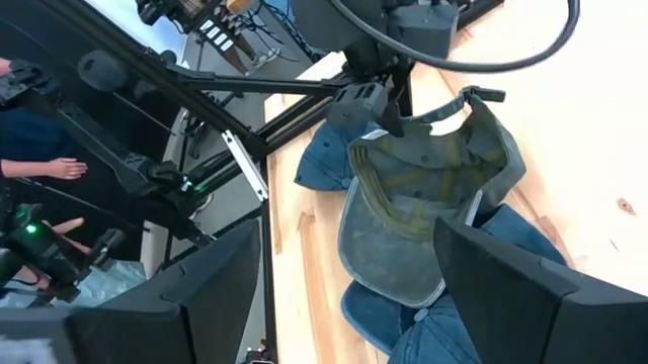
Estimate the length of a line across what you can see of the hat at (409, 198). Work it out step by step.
True span: about 26.3 cm
Edge pixels: (354, 278), (485, 90)
Apparent span = sqrt((485 - 354)^2 + (278 - 90)^2) = 229 px
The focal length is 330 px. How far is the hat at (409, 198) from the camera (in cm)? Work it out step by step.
Distance = focal length * true span / apparent span = 330 * 26.3 / 229 = 37.9 cm
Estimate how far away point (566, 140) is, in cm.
37.1
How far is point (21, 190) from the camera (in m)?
2.116
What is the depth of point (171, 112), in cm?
315.6
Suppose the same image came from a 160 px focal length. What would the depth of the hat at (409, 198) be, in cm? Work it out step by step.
Distance = focal length * true span / apparent span = 160 * 26.3 / 229 = 18.4 cm
